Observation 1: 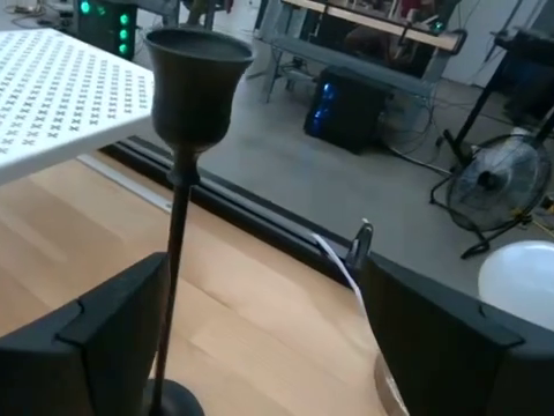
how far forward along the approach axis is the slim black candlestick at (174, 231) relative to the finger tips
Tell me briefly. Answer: 1.2 inches more.
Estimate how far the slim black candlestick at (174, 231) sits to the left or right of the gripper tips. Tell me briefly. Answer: I'd say 1.3 inches left.
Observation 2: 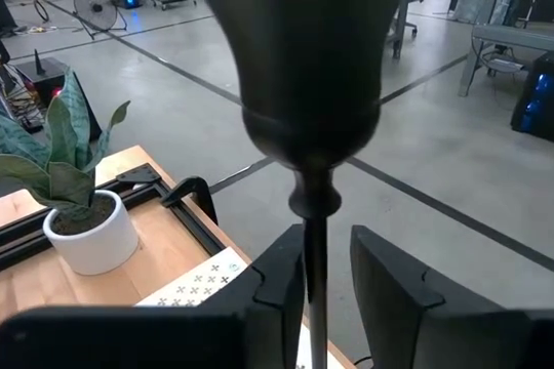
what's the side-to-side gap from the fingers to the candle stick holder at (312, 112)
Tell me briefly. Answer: Maybe 0.3 inches left.
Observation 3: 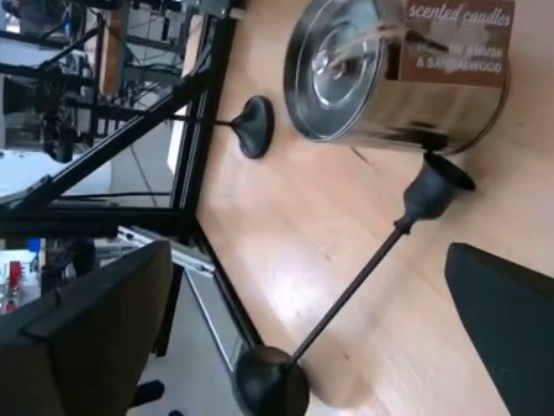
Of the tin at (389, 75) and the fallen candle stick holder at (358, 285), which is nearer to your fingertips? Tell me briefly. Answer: That would be the tin.
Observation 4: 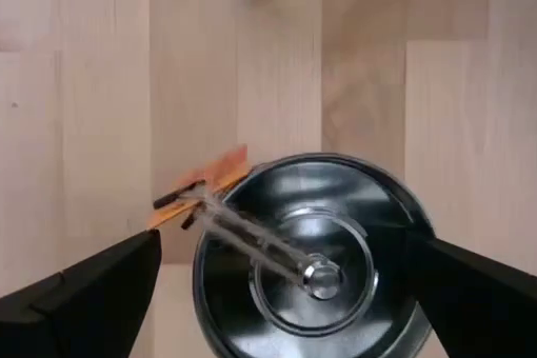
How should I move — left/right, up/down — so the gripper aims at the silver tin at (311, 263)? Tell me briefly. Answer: 0.2 inches right and 0.0 inches down.
